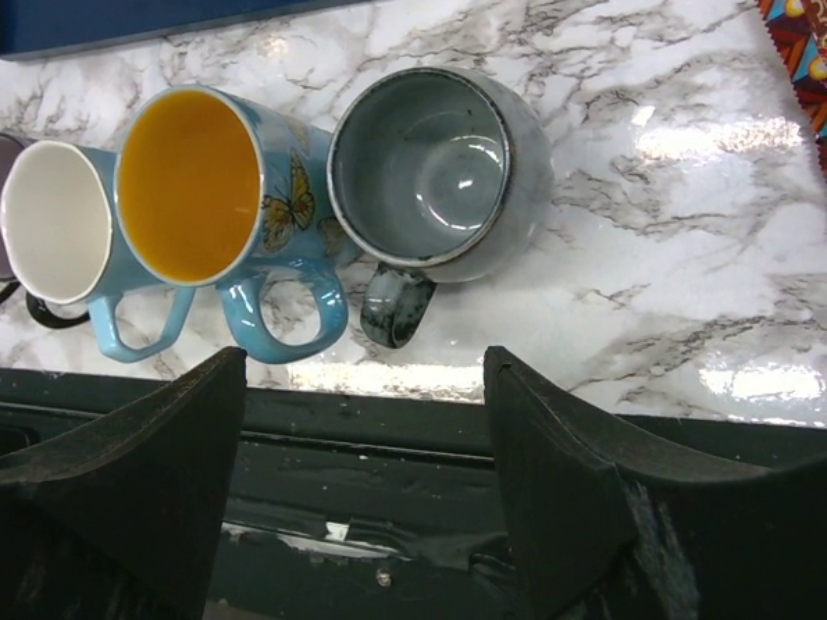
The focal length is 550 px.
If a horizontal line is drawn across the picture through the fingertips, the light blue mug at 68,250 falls above it.
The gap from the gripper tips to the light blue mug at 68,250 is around 22.5 centimeters.
